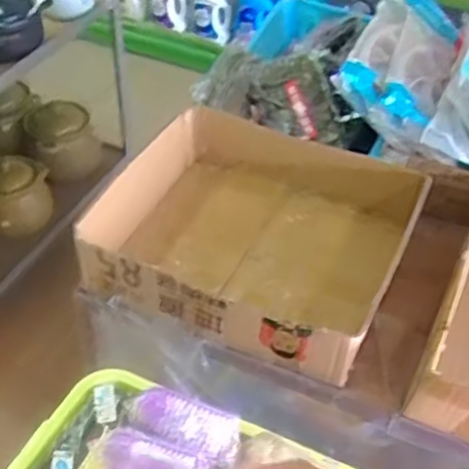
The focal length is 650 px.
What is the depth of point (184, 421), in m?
0.84
